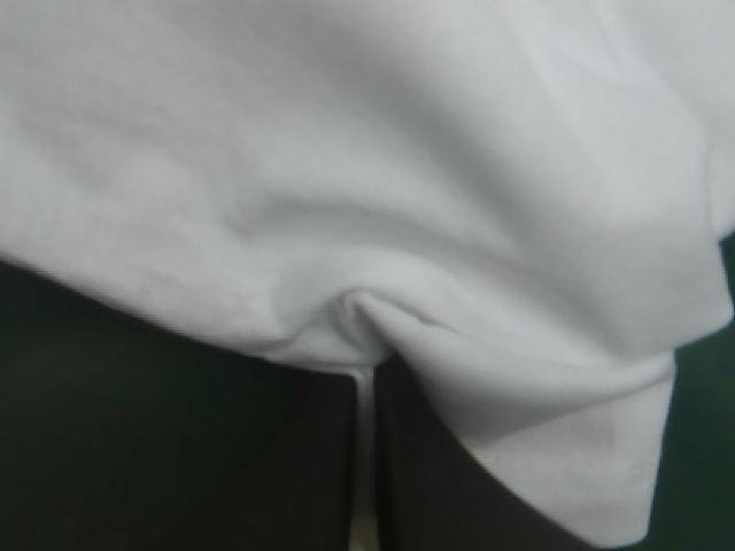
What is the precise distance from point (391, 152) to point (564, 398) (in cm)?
6.2

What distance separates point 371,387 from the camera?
104mm

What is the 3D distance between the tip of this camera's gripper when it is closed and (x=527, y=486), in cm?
4.1

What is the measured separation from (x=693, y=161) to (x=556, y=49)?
3.7 centimetres

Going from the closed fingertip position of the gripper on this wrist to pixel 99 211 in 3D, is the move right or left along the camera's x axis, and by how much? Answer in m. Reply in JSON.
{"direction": "left", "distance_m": 0.046}

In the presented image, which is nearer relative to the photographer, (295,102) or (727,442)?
(295,102)

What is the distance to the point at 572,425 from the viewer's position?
0.125 metres

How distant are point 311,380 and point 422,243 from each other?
3.2 centimetres

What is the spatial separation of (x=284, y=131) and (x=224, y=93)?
1.2cm

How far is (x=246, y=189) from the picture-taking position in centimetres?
10.0

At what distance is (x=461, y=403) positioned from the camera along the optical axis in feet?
0.370

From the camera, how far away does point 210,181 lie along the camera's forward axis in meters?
0.099

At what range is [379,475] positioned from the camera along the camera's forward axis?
0.098 m

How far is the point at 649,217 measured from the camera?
110mm

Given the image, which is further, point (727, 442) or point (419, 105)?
point (727, 442)

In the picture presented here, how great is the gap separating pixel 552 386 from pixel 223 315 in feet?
0.216

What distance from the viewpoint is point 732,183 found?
0.121 meters

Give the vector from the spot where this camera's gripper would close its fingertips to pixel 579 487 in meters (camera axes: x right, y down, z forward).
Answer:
(0.047, 0.022, 0.008)

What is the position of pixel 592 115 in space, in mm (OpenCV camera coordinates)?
(43, -25, 108)

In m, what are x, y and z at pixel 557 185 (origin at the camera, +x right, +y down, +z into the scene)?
(0.036, -0.011, 0.105)

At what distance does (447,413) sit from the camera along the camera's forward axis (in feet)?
0.381

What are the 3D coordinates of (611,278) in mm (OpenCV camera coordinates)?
(49, 6, 112)

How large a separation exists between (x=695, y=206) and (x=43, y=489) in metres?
0.136
